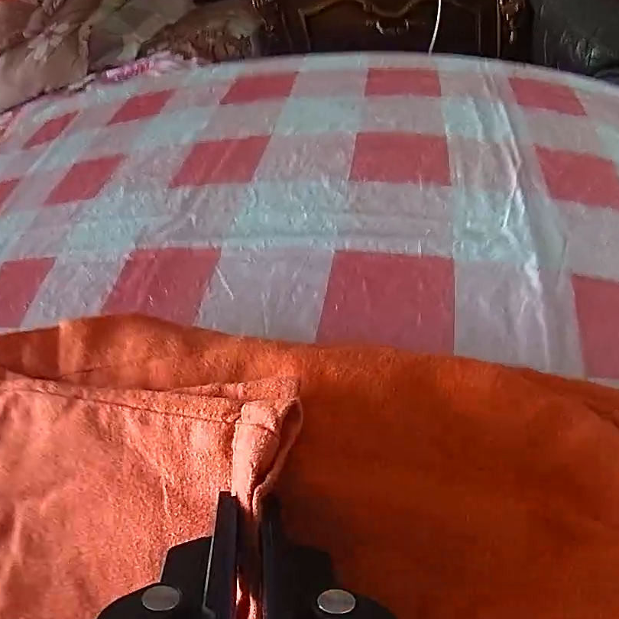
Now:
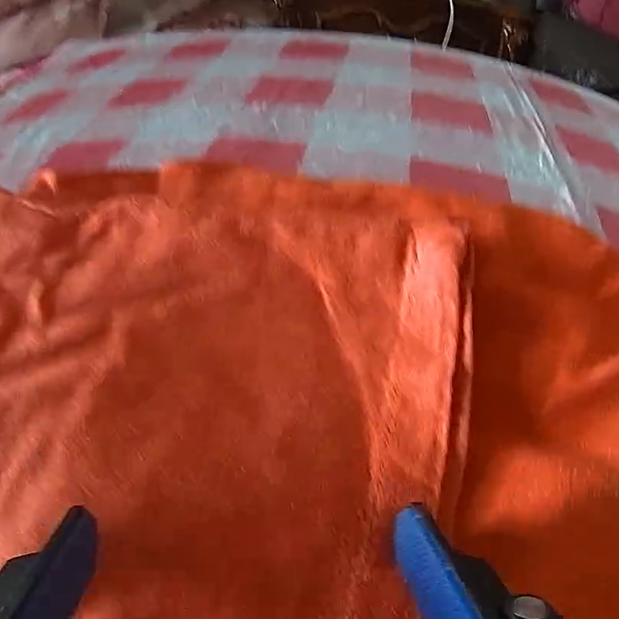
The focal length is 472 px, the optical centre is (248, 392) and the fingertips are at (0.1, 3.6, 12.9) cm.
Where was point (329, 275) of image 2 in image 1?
[169, 472]
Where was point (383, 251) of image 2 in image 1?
[212, 444]
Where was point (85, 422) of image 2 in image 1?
[0, 616]
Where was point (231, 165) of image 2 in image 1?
[121, 317]
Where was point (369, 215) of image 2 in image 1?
[207, 398]
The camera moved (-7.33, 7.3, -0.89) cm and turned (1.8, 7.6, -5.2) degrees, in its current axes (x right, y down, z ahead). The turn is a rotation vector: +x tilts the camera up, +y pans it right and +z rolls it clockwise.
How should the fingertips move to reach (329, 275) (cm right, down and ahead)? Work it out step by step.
Same point in image 1: (169, 472)
Lens distortion: small
With the camera's turn undone = (169, 472) rotated by (-1.8, -7.6, 5.2) degrees = (94, 480)
Disparity in x = 94 − 329 = -235 px
Pixels from centre = 94 − 248 = -154 px
Depth = (focal length × move right − pixels from centre × move ahead) ÷ disparity = (472 × (-7.33) − (-154) × (-0.89)) ÷ (-235) = (-3459.76 − 137.06) ÷ (-235) = -3596.82 ÷ (-235) = 15.3 cm
Right of the camera = (x − centre x) × depth ÷ focal length = (329 − 248) × 15.3 ÷ 472 = 2.6 cm
Down from the camera = (y − centre y) × depth ÷ focal length = (275 − 392) × 15.3 ÷ 472 = -3.8 cm
From the fingertips = (right, down, depth) − fingertips = (2.6, -3.8, 15.3) − (0.1, 3.6, 12.9) = (2.5, -7.4, 2.4) cm
Between the fingers? no
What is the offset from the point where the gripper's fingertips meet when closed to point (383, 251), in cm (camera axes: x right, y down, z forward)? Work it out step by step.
Same point in image 1: (212, 444)
Lens distortion: small
With the camera's turn undone = (212, 444) rotated by (-1.8, -7.6, 5.2) degrees = (142, 454)
Disparity in x = 142 − 383 = -241 px
Pixels from centre = 142 − 248 = -106 px
Depth = (focal length × move right − pixels from centre × move ahead) ÷ disparity = (472 × (-7.33) − (-106) × (-0.89)) ÷ (-241) = (-3459.76 − 94.34) ÷ (-241) = -3554.1 ÷ (-241) = 14.7 cm
Right of the camera ≈ 4.5 cm
Down from the camera ≈ -4.7 cm
From the fingertips = (right, down, depth) − fingertips = (4.5, -4.7, 14.7) − (0.1, 3.6, 12.9) = (4.4, -8.3, 1.8) cm
Between the fingers? no
